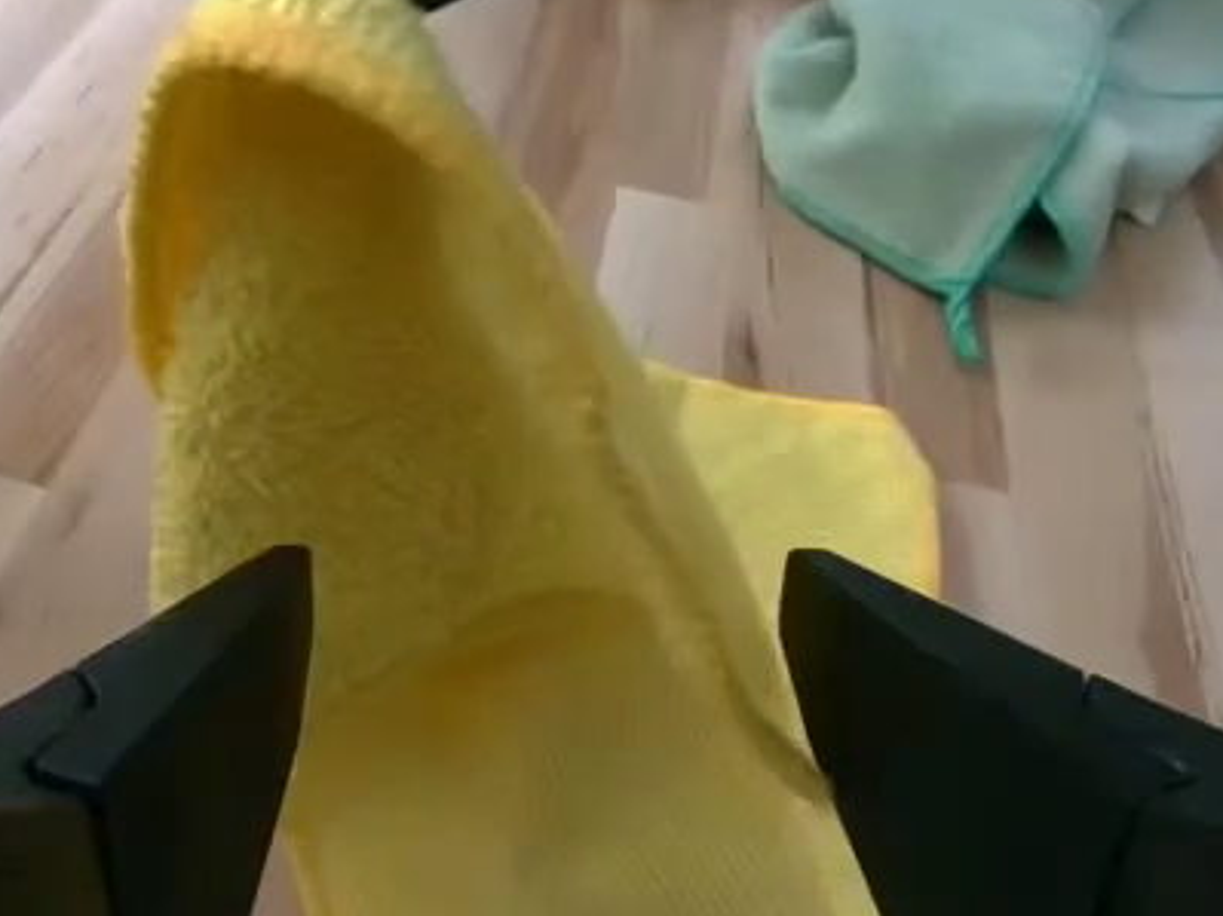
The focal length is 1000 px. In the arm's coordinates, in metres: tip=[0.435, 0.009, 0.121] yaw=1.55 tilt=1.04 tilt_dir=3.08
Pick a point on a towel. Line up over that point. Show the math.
Towel: at (1016, 78)
Going straight down, the gripper lands at: (482, 905)
Error right in the image ~ 0.179 m
Error up in the image ~ 0.249 m
Image right, in the arm's axes = (cos(yaw), sin(yaw)) = (cos(1.55), sin(1.55)) = (0.021, 1.000)
Image up, in the arm's axes = (-sin(yaw), cos(yaw)) = (-1.000, 0.021)
Move = error right * image right + error up * image up = 0.179 * (0.021, 1.000) + 0.249 * (-1.000, 0.021) = (-0.245, 0.184) m
New position = tip + move = (0.435, 0.009) + (-0.245, 0.184) = (0.190, 0.193) m
Length of the move = sqrt((-0.245)**2 + 0.184**2) = 0.306 m
Lined up before moving (within 0.02 m)? 0.306 >= 0.02, so no
